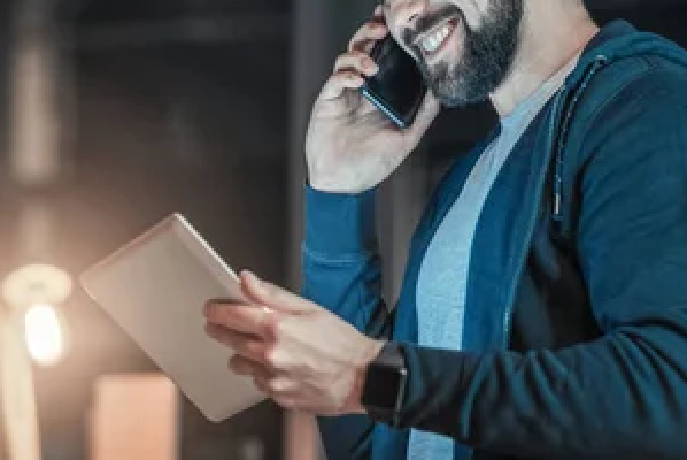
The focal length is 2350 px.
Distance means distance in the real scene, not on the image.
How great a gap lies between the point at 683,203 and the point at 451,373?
216 millimetres

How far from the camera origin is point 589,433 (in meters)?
1.60

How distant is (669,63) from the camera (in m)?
1.77

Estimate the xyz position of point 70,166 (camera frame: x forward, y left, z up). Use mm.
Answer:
(5802, 674, 156)

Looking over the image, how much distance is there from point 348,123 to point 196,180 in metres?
4.19

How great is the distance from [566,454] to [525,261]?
0.18 m

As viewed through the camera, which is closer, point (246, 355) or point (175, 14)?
point (246, 355)

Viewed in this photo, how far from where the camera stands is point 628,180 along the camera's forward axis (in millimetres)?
1691

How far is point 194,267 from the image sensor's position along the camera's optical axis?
177 cm

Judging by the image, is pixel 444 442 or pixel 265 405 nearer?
pixel 444 442

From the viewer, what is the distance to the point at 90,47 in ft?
18.8

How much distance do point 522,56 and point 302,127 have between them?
232cm

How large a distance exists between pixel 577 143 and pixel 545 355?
20 centimetres

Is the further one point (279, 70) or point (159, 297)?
point (279, 70)

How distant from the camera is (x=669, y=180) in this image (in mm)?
1685

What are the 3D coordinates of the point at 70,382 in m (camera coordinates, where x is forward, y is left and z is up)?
(5.49, 0.64, -0.36)

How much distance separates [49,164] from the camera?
5756 mm

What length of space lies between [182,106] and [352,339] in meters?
4.44

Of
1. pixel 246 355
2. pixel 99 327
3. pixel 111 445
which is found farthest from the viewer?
pixel 99 327

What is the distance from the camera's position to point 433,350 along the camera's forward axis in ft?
5.35

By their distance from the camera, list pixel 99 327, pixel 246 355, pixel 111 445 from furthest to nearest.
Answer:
1. pixel 99 327
2. pixel 111 445
3. pixel 246 355

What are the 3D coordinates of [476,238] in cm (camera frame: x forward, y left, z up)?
(179, -10, -1)

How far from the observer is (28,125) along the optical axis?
569 cm
